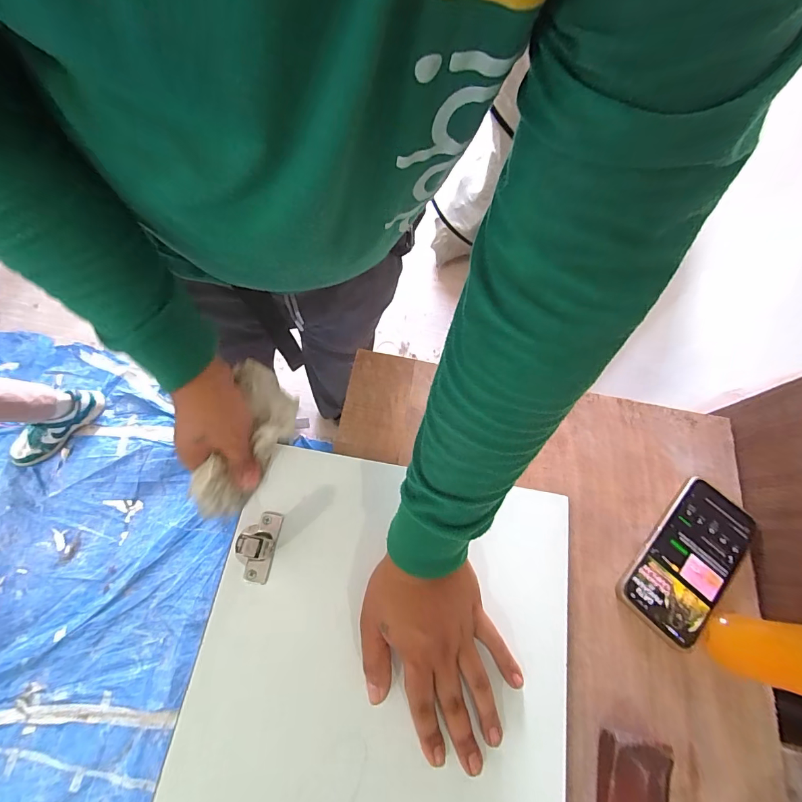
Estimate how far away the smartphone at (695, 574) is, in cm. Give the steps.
Edge pixels: (731, 501), (650, 623)
True size across the line of sight ≈ 15.1 cm
Size in pixels = √((731 − 650)² + (623 − 501)²) = 146 px
Focal length ≈ 400 px
Distance from the camera = focal length × true size / size in pixels = 400 × 15.1 / 146 = 41.4 cm
